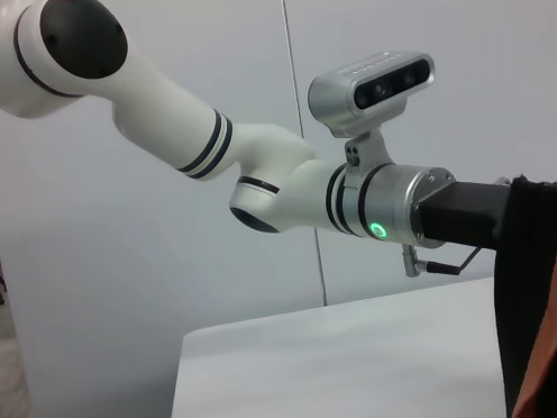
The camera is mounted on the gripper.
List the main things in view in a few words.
robot arm, camera, white table, wall

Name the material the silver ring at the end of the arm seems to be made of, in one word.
metal

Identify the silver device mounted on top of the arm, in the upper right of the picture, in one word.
camera

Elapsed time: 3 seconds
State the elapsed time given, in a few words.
3 seconds

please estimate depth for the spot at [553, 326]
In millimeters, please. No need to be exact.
291 mm

